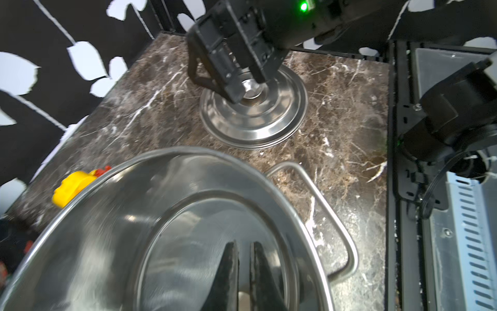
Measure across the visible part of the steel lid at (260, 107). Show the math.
True span ~ 25.3 cm
Edges: (207, 131), (304, 88)
Span in pixels = sqrt((304 - 207)**2 + (131 - 88)**2) = 106 px
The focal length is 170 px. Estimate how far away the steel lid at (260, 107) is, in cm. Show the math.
Depth = focal length * true span / span in pixels = 170 * 25.3 / 106 = 40.6 cm
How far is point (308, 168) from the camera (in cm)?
33.8
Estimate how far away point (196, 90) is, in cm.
46.9
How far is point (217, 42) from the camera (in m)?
0.14
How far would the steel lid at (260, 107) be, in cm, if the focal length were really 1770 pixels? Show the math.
Depth = focal length * true span / span in pixels = 1770 * 25.3 / 106 = 422.5 cm
